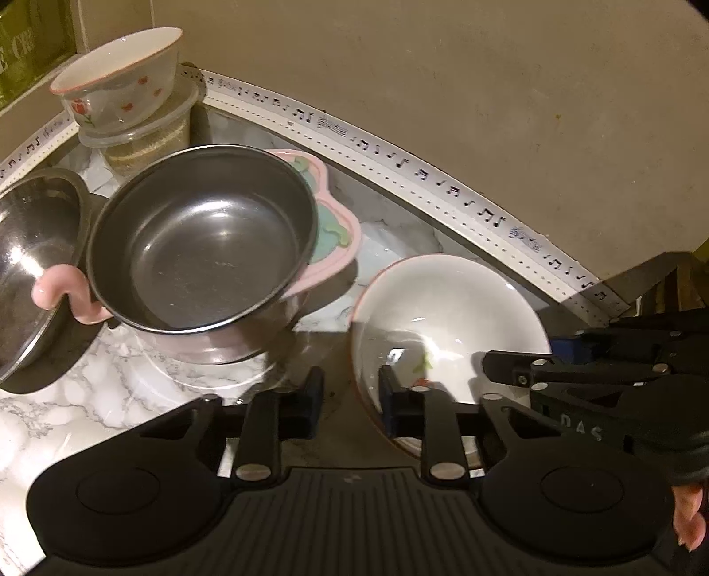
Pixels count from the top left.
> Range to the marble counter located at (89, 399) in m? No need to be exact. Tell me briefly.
Approximately 0.16 m.
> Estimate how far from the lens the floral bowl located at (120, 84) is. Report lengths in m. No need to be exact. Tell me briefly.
I'd estimate 0.15 m.
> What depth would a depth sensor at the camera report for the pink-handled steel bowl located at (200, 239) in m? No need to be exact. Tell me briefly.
Around 0.19 m.
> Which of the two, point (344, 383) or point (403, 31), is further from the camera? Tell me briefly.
Looks like point (344, 383).
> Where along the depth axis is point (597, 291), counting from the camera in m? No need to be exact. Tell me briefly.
0.17 m or so.
